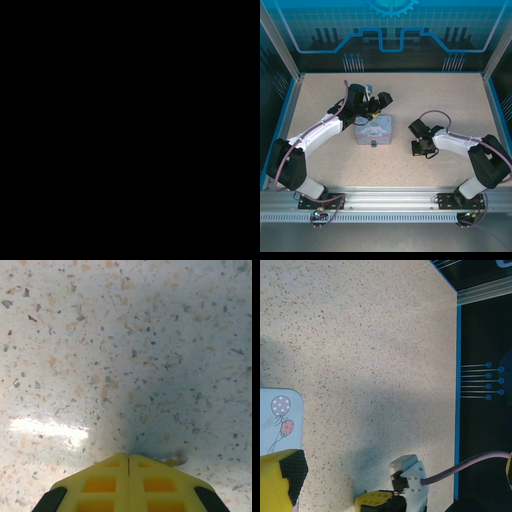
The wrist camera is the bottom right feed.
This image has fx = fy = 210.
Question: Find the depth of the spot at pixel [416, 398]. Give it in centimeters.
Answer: 47.7

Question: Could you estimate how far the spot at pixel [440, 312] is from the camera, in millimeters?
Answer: 585

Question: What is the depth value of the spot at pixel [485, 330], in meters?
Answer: 0.679

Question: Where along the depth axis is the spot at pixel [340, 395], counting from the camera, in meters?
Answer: 0.316

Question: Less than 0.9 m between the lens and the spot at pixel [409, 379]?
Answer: Yes.

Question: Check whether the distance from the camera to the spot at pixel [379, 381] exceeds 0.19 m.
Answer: Yes.

